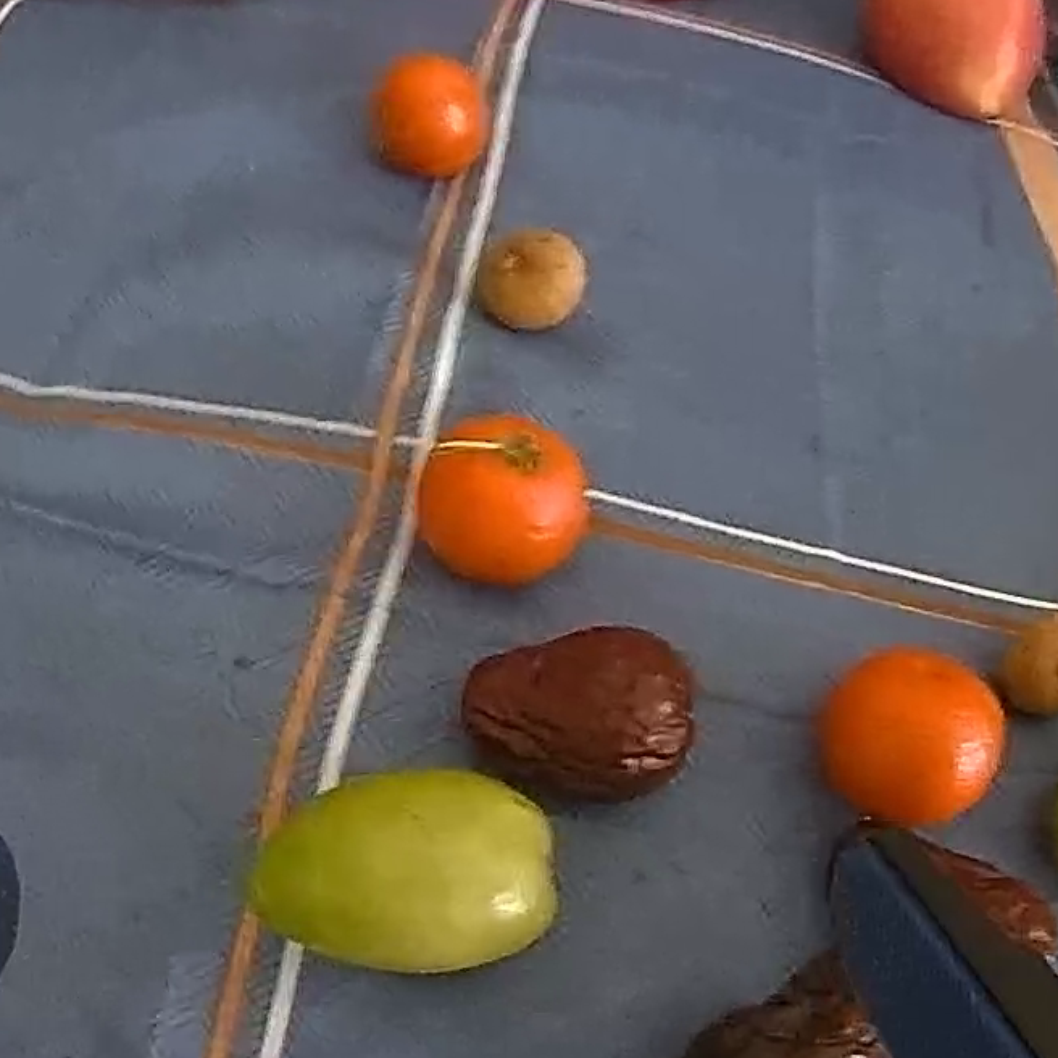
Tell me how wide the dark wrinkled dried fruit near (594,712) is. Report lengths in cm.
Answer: Around 4.4 centimetres, I'd say.
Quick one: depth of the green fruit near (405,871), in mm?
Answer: About 157 millimetres.
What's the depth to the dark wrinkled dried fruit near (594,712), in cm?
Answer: 17.9 centimetres from the camera.
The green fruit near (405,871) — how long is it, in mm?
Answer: Best guess, 52 millimetres.
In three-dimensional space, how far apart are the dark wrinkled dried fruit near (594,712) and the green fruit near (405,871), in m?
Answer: About 0.047 metres.
